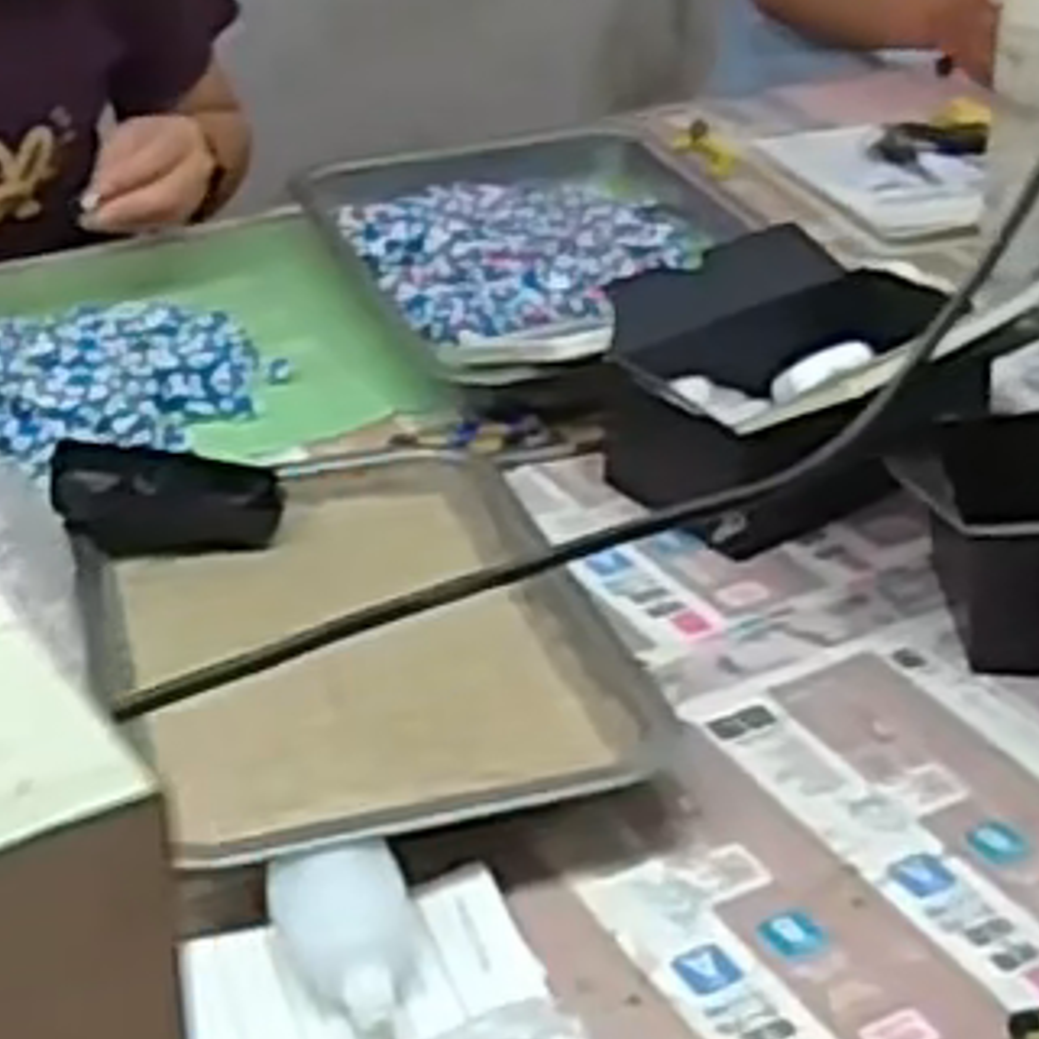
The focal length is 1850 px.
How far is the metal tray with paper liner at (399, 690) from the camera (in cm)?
80.0
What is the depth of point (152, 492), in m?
0.875
